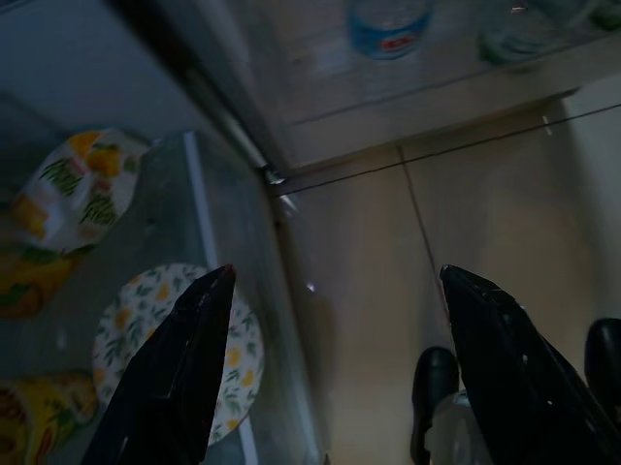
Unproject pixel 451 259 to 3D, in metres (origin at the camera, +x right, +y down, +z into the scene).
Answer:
(0.217, 0.039, 0.586)

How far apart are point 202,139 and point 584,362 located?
1.960 feet

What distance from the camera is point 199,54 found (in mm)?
255

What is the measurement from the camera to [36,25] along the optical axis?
7.78 inches

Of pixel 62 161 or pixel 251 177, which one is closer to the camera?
pixel 62 161

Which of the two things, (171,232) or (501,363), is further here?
(171,232)

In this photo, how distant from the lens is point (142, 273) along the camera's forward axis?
0.314 meters

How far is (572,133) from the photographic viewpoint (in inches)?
23.87

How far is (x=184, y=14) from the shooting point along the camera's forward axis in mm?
219

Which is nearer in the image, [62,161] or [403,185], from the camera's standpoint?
[62,161]

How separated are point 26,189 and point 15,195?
0.018m

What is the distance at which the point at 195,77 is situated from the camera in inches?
10.76

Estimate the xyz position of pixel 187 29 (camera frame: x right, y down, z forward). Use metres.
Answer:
(-0.072, -0.122, 0.232)

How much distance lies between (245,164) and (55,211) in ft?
0.721

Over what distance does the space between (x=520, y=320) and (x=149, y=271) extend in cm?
27.5

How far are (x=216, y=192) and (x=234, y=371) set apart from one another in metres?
0.149

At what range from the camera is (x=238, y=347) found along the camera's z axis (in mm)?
287

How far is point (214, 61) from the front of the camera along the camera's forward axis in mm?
261

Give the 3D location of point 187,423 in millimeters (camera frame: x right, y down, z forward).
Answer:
(-22, 35, 71)

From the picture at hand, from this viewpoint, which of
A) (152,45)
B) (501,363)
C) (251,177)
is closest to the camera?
(501,363)

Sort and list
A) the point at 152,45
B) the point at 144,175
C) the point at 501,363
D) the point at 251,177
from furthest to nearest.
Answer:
the point at 251,177, the point at 144,175, the point at 152,45, the point at 501,363

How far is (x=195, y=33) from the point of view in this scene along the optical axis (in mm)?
236

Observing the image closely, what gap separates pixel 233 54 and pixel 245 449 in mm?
276
